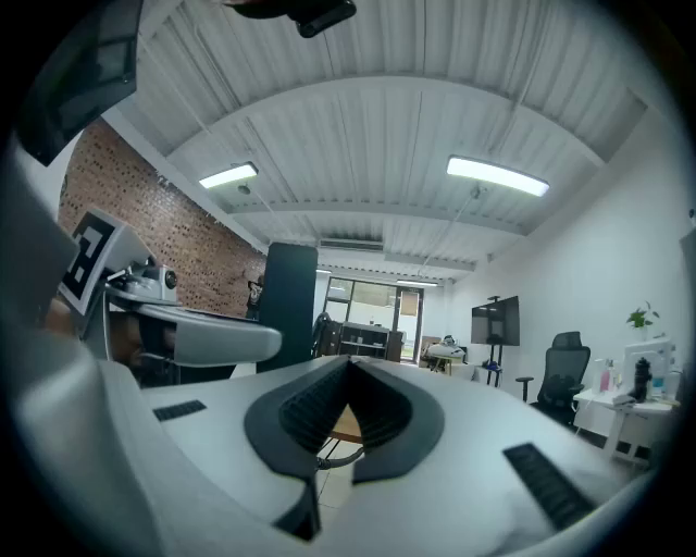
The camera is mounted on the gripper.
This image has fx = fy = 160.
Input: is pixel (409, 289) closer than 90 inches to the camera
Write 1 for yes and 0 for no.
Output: 0
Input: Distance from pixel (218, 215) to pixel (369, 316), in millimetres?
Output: 4525 millimetres
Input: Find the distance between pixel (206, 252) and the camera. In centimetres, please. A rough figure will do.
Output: 295 centimetres
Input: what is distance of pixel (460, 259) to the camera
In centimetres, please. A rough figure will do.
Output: 374 centimetres
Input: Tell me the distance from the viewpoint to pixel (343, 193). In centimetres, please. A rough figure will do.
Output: 256 centimetres
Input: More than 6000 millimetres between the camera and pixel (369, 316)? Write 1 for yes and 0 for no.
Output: 0
